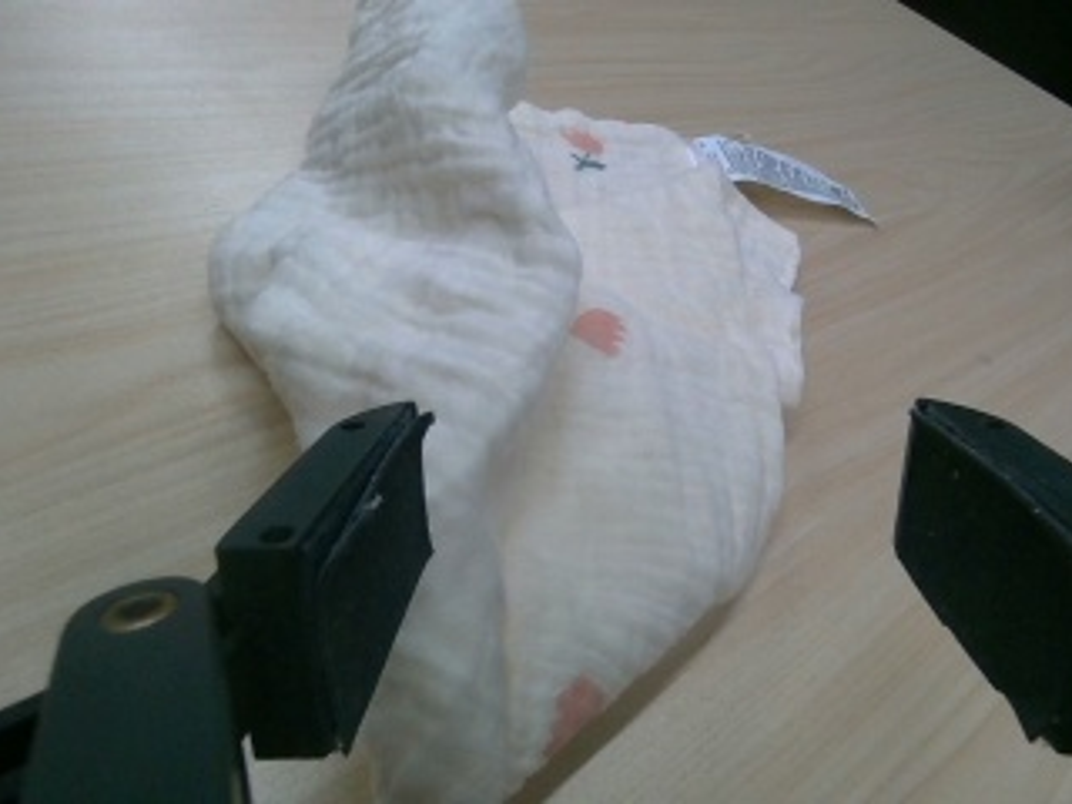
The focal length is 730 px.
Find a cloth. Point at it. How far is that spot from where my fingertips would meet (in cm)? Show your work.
Where the fingertips would meet: at (659, 443), depth ≈ 11.2 cm
Cloth: at (554, 417), depth ≈ 15.9 cm
Forward = object depth - fingertip depth = 15.9 - 11.2 = 4.7 cm
Right of the fingertips ≈ -1.8 cm
Down from the fingertips ≈ -0.3 cm
Straight-line distance = √(forward² + right² + down²) = √(4.7² + (-1.8)² + (-0.3)²) = 5.0 cm
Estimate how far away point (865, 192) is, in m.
0.333
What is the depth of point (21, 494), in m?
0.136
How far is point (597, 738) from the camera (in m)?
0.136
